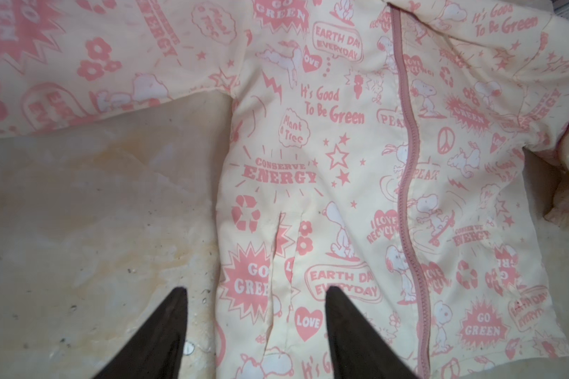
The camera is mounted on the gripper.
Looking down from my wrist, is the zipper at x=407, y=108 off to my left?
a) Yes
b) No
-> b)
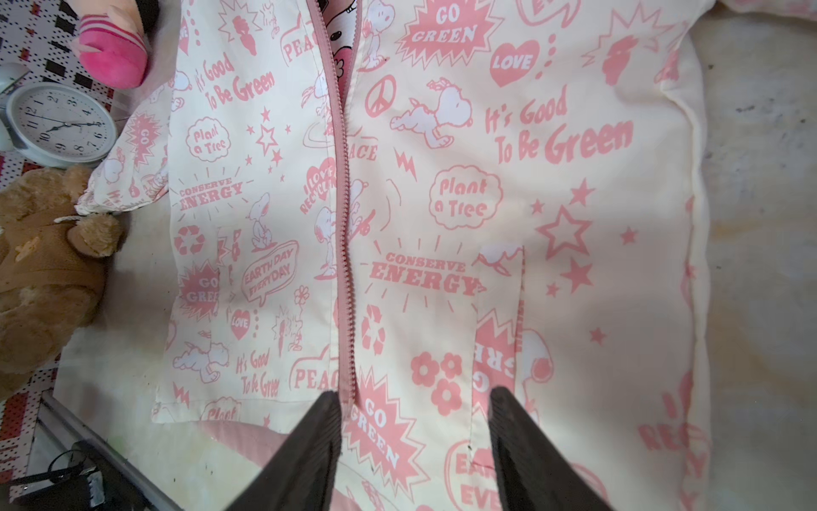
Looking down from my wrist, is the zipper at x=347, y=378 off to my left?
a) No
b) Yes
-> b)
